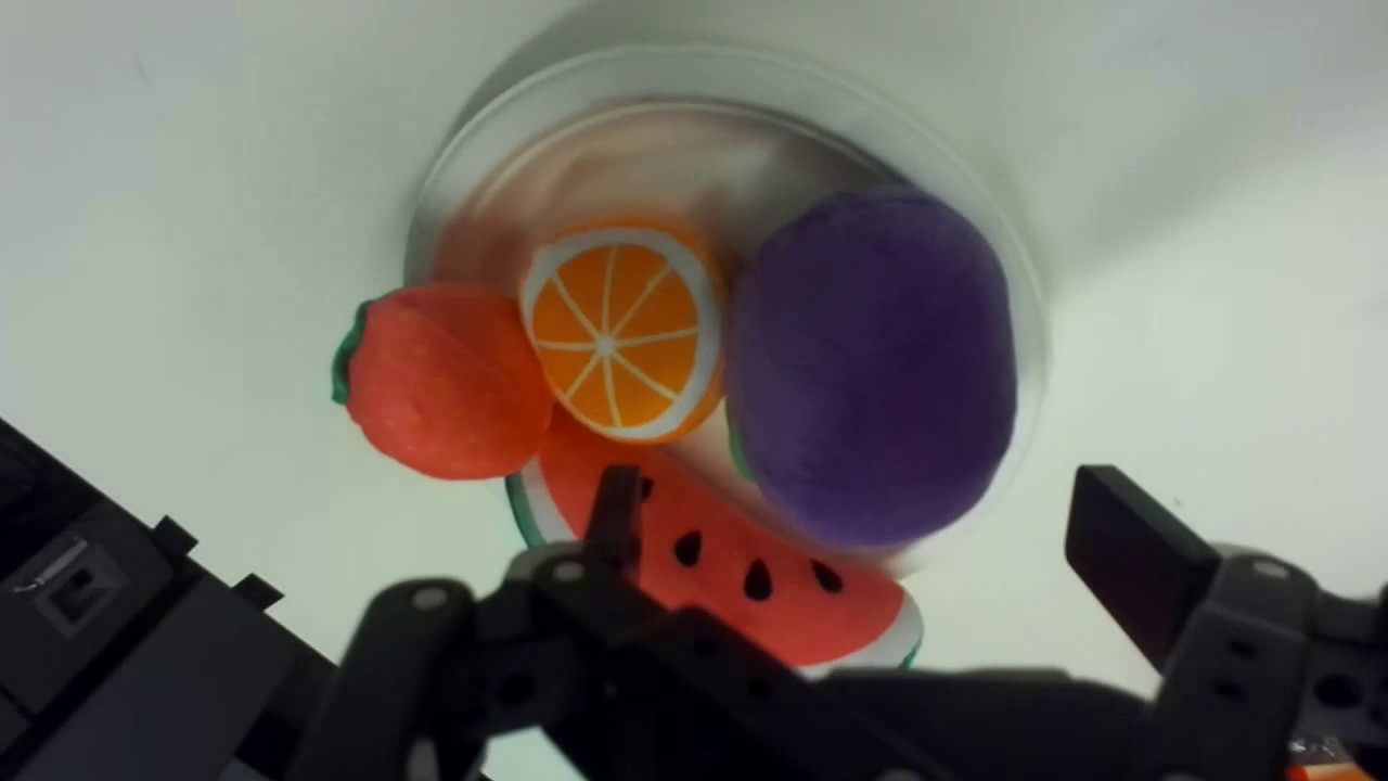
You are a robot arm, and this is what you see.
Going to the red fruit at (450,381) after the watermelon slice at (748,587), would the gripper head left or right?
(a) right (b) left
b
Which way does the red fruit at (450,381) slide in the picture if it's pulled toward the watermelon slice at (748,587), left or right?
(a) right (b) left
a
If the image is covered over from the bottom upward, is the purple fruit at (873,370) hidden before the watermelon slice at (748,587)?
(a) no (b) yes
a
